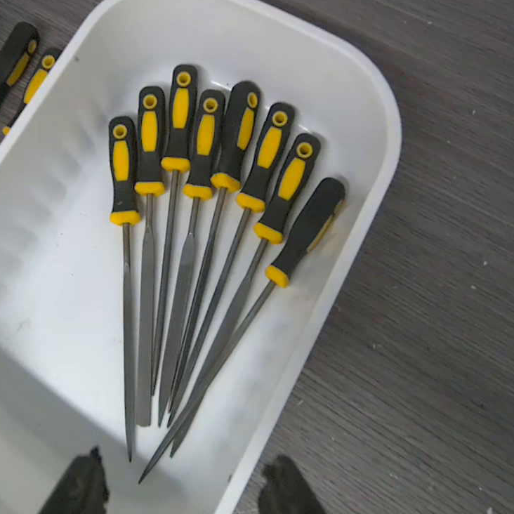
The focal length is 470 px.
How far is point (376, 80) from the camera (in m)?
0.214
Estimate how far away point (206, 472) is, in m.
0.232
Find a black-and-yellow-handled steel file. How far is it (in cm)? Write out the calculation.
Location: (324, 203)
Edges: (155, 465), (340, 180)
Size in pixels = sqrt((340 - 155)^2 + (465 - 180)^2) = 340 px
Physical size: about 16.7 cm
Depth = focal length * physical size / size in pixels = 470 * 16.7 / 340 = 23.1 cm
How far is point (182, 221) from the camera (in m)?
0.271
